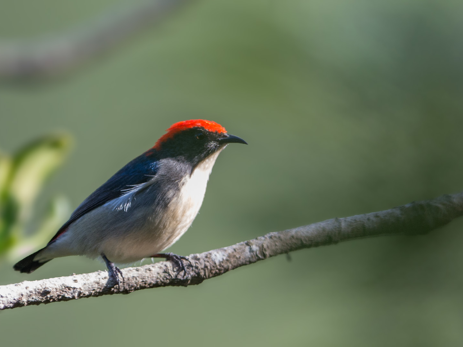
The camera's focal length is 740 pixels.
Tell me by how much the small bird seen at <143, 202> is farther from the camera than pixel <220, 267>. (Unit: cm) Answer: about 4.7 cm
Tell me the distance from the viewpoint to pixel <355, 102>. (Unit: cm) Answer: about 16.9 cm
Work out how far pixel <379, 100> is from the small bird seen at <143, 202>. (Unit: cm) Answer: about 9.6 cm
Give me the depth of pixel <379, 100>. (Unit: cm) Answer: about 16.7 cm
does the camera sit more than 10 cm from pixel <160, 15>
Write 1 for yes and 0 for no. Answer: 1
